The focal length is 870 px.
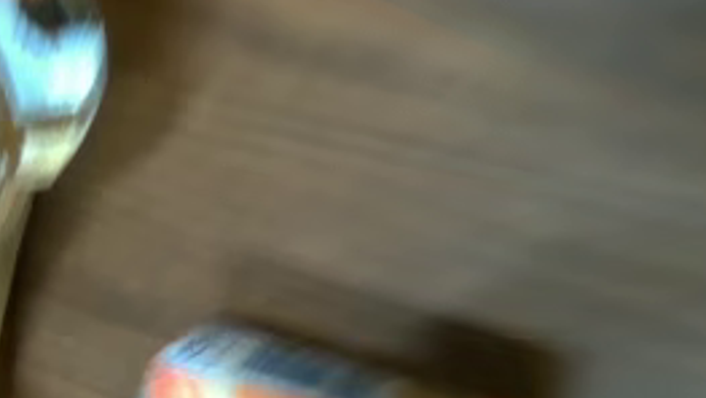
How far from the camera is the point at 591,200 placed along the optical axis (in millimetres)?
152

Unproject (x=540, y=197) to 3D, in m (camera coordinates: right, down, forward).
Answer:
(0.033, 0.000, 0.156)

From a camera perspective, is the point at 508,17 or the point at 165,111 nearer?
the point at 508,17

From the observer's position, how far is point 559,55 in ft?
0.498

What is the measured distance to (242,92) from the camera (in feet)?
0.585

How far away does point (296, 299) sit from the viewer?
17.9 centimetres

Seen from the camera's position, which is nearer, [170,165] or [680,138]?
[680,138]

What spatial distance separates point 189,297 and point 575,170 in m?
0.088

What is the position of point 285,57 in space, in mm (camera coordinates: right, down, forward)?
(-13, -27, 173)

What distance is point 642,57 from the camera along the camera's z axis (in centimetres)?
14.6

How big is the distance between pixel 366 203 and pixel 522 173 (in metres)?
0.031

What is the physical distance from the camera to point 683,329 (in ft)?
0.486

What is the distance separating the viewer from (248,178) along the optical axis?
0.180 m

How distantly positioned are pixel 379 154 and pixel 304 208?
2.0 centimetres

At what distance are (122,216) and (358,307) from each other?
5.9cm

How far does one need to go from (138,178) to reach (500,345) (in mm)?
86

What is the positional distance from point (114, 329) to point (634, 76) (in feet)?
0.413

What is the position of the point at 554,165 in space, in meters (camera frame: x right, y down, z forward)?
(0.035, -0.006, 0.154)

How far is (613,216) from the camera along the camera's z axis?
151 millimetres

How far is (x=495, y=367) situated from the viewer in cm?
16.3

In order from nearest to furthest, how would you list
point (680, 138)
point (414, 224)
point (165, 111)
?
point (680, 138)
point (414, 224)
point (165, 111)

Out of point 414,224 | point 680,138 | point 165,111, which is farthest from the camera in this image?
point 165,111

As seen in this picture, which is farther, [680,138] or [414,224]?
[414,224]
